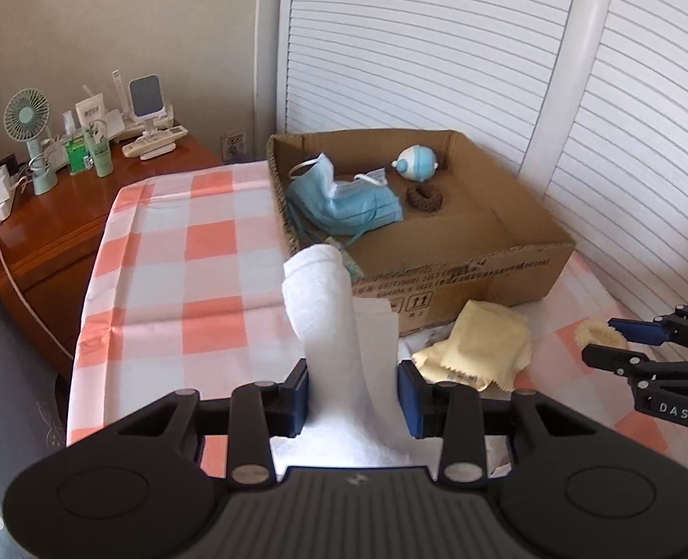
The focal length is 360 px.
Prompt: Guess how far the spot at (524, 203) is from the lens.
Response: 34.6 centimetres.

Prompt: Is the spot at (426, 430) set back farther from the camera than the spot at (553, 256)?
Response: No.

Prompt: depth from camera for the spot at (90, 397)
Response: 22.9 centimetres.

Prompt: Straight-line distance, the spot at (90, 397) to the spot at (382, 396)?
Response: 24.5 centimetres.

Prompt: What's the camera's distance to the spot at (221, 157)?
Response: 102.9 centimetres.

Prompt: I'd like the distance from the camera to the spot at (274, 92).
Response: 96.4 centimetres.

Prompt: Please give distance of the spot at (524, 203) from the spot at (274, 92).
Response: 87.7 centimetres.

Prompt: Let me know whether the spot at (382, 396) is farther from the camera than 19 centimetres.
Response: No.

